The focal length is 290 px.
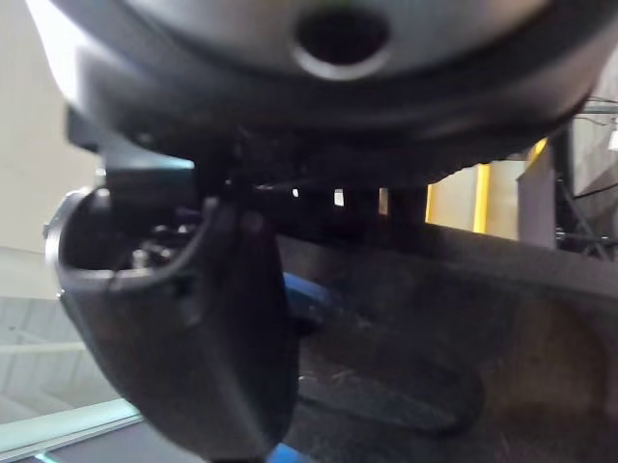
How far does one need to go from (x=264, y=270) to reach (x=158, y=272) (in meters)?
0.021

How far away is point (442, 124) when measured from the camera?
5.1 cm

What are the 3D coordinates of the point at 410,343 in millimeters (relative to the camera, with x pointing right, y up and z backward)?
(26, -29, -79)

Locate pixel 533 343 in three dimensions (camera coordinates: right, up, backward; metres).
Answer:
(0.055, -0.027, -0.073)

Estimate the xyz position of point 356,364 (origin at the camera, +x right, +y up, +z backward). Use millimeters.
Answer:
(11, -35, -80)

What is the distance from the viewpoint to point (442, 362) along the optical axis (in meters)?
0.077

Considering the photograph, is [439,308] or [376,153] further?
[439,308]

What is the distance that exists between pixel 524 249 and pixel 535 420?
0.145ft

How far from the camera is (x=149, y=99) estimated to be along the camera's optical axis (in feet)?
0.172

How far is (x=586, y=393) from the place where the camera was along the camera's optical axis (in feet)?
0.231

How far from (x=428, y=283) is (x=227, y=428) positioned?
0.203ft

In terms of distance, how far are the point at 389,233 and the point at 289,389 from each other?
51 millimetres

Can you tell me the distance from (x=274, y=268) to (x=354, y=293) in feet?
0.081

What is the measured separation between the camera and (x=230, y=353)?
0.061 meters

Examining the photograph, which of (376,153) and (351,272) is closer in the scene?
(376,153)

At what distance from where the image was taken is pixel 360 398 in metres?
0.083

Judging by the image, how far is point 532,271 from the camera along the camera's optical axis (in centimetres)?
7.8

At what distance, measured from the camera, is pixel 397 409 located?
0.265 ft

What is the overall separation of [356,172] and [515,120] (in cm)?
3.0

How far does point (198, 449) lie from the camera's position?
0.240ft
